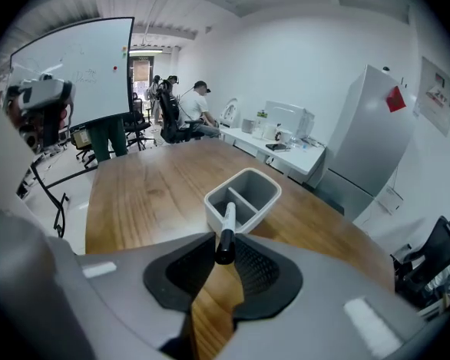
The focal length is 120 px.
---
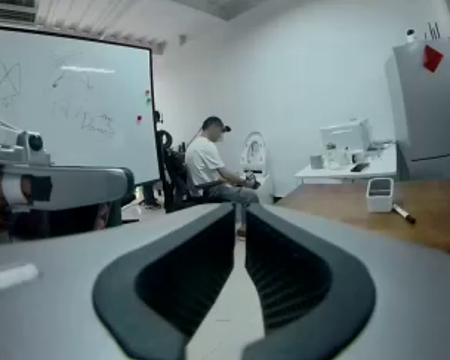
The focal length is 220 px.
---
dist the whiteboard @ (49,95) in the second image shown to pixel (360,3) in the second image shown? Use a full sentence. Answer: The whiteboard @ (49,95) in the second image shown and pixel (360,3) in the second image shown sit about 2776mm from each other.
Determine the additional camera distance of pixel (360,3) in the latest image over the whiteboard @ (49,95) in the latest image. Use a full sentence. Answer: Pixel (360,3) in the latest image is farther from the camera than the whiteboard @ (49,95) in the latest image by 592mm.
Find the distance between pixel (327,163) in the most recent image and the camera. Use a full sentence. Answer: The picture puts pixel (327,163) in the most recent image at a depth of 1409mm.
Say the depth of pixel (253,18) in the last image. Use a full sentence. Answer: The range from the camera to pixel (253,18) in the last image is 2461mm.
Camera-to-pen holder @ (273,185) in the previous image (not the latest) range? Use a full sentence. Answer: By my estimate, the pen holder @ (273,185) in the previous image (not the latest) is 219mm from the camera.
